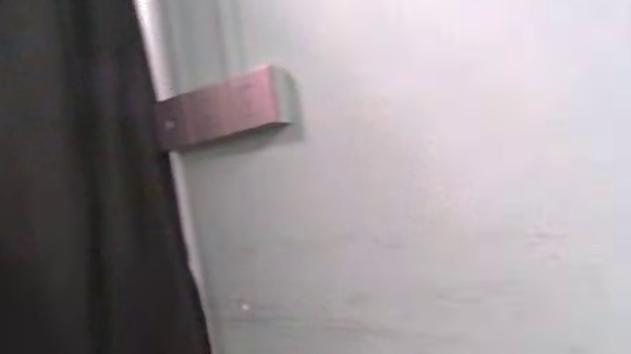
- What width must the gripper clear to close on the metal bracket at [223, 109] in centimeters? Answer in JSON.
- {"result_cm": 9.1}
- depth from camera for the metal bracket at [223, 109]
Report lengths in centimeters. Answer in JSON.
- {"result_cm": 88.9}
